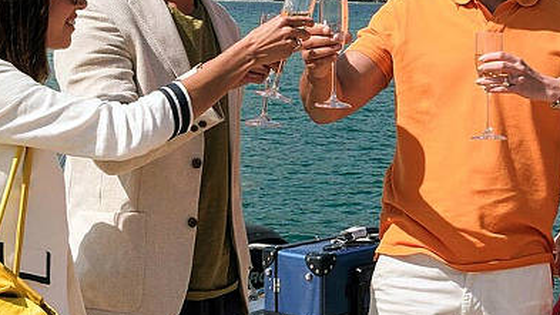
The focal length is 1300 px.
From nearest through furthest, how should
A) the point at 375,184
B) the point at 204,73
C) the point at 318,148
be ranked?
1. the point at 204,73
2. the point at 375,184
3. the point at 318,148

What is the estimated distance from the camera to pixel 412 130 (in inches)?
124

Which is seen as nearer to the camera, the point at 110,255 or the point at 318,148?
the point at 110,255

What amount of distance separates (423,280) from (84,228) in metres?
0.81

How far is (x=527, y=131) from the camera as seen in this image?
3.09 metres

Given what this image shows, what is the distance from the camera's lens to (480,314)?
3075mm

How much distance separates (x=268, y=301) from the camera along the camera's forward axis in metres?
4.03

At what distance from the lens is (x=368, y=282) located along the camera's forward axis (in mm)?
3976

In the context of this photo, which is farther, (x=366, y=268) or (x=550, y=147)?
(x=366, y=268)

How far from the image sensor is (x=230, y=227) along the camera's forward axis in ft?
10.7

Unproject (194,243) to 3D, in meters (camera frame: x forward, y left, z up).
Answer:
(3.13, 0.21, -0.20)

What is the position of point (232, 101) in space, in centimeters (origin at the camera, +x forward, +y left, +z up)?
(328, 12, 14)

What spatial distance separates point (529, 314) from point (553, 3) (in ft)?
2.50

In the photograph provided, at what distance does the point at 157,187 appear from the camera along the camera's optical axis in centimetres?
304

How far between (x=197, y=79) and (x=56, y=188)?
0.36 meters

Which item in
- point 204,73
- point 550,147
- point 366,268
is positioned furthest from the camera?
point 366,268

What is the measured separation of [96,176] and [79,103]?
0.66 m

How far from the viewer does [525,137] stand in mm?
3093

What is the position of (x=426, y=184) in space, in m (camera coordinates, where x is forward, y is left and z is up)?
(3.12, -0.35, -0.06)

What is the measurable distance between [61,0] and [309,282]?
1.60 meters

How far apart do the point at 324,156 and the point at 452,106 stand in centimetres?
3307

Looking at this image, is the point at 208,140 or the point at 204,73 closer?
the point at 204,73

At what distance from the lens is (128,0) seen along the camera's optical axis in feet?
10.1
